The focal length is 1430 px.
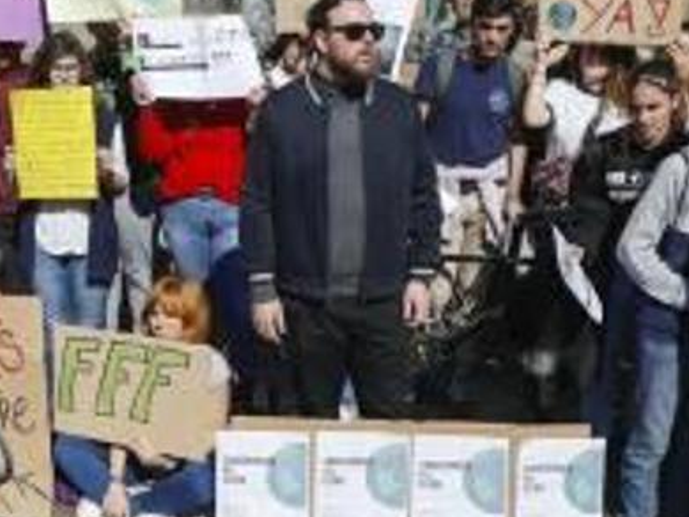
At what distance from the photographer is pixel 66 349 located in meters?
5.49

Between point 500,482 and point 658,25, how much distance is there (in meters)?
2.50

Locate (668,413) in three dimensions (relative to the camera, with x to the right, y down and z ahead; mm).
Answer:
(1119, 541, 5025)

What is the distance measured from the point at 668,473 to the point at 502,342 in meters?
1.79

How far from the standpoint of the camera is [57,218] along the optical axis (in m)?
6.30

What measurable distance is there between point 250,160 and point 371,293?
0.64 metres

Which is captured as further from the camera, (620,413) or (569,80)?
(569,80)

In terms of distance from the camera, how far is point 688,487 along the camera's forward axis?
17.6ft

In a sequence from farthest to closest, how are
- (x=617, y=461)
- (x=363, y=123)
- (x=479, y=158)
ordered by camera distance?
(x=479, y=158) → (x=617, y=461) → (x=363, y=123)

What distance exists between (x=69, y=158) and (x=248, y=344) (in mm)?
1150

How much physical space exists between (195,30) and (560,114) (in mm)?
1931

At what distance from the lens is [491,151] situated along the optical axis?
7.54 meters

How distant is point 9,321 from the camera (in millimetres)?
5364

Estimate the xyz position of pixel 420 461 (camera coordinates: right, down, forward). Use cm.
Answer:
(27, 72, 507)

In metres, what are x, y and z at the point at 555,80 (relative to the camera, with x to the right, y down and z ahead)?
(1.09, -0.92, 7.57)

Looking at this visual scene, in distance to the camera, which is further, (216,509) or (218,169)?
(218,169)

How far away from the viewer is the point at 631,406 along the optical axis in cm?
522

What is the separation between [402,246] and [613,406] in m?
1.19

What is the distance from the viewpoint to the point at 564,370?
6571 millimetres

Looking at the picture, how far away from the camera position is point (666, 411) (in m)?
5.02

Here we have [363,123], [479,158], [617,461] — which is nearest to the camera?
[363,123]

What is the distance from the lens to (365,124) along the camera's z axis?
501cm

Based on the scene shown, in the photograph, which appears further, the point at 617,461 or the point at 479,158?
the point at 479,158
